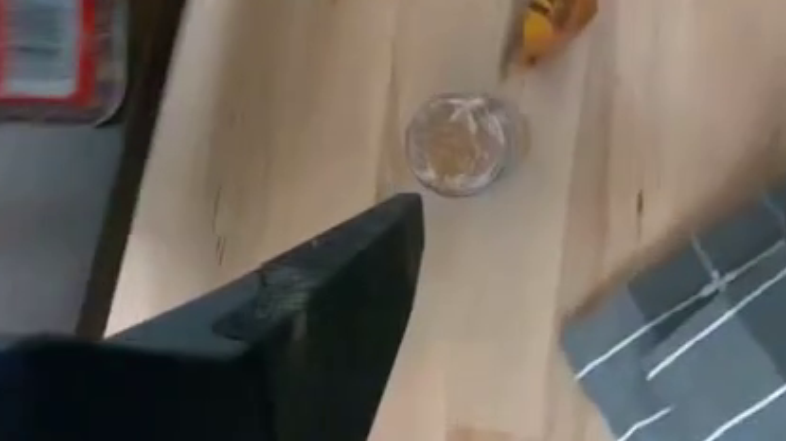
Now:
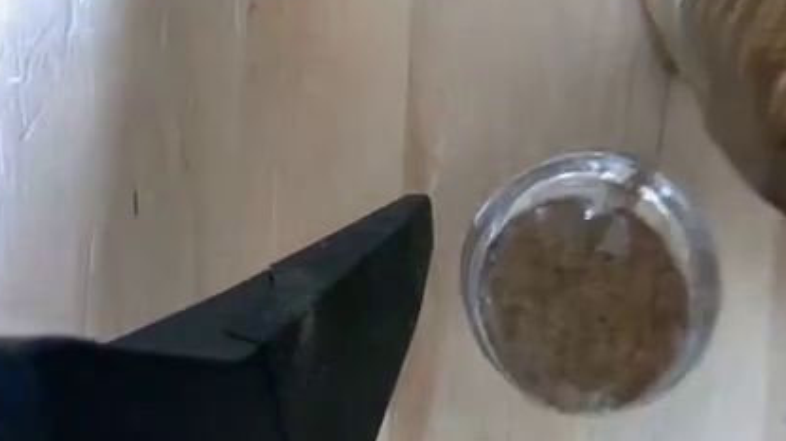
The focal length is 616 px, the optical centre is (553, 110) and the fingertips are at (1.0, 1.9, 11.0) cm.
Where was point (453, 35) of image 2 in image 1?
[418, 42]
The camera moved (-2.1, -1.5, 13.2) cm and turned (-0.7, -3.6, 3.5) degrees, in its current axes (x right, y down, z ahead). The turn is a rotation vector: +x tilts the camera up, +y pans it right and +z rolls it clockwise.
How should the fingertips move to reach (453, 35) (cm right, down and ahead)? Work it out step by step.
Same point in image 1: (418, 42)
Lens distortion: small
With the camera's turn undone = (418, 42) rotated by (0.7, 3.6, -3.5) degrees = (454, 42)
Parallax in y = 42 - 35 = 7 px, too small to triangulate
Depth by eye ≈ 14.6 cm
Right of the camera = (x - centre x) × depth / focal length = (453 - 553) × 14.6 / 616 = -2.4 cm
Down from the camera = (y - centre y) × depth / focal length = (35 - 110) × 14.6 / 616 = -1.8 cm
Offset = (right, down, depth) - fingertips = (-2.4, -1.8, 14.6) - (1.0, 1.9, 11.0) = (-3.4, -3.7, 3.6) cm
If I closed now, would that point be between the fingertips? no
